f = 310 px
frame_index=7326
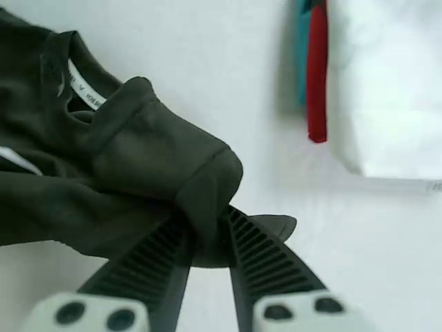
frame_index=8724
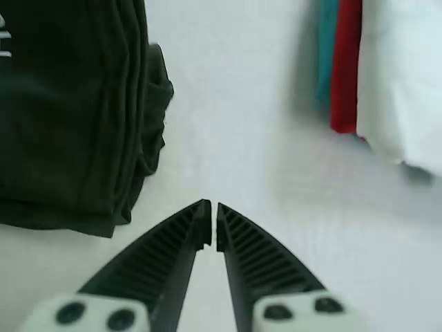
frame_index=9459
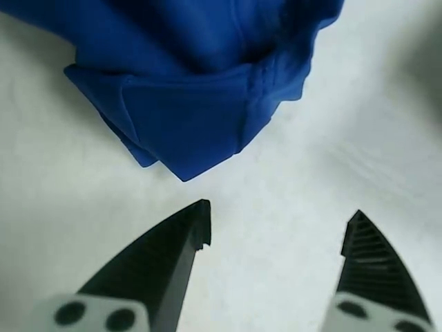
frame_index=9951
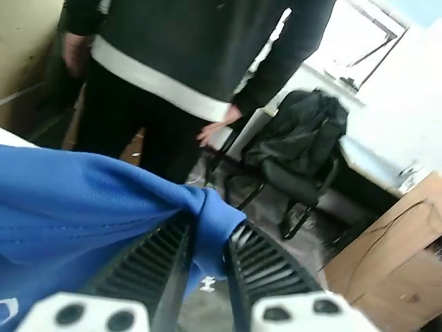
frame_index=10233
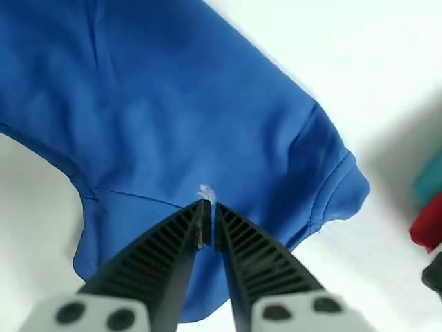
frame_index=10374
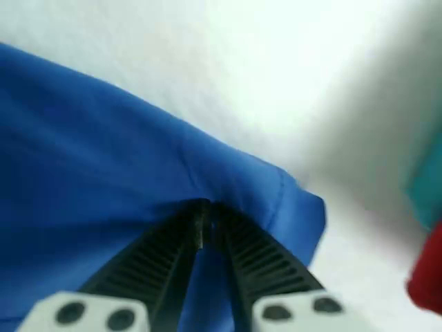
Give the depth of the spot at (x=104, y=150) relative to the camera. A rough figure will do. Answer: approx. 0.12 m
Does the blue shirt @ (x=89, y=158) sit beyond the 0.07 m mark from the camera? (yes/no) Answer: yes
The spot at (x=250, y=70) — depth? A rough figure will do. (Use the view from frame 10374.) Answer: approx. 0.11 m
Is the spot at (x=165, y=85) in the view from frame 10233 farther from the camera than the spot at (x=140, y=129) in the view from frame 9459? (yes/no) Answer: yes
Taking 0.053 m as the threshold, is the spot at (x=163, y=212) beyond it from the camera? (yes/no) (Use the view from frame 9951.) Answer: yes
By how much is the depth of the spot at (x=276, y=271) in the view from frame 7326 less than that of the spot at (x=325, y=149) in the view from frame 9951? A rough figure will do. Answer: 1.87 m
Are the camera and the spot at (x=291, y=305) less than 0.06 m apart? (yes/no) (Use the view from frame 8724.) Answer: no
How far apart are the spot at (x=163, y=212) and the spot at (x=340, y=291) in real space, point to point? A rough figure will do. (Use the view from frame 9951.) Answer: approx. 2.03 m
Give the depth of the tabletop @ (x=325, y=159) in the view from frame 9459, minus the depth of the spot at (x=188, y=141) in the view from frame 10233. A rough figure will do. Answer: -0.04 m
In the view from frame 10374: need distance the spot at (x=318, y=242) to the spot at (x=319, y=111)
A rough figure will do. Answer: approx. 0.05 m
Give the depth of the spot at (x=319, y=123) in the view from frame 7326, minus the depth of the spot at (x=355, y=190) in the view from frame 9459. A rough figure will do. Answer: 0.03 m
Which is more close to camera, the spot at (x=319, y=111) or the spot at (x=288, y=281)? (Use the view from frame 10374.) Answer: the spot at (x=288, y=281)
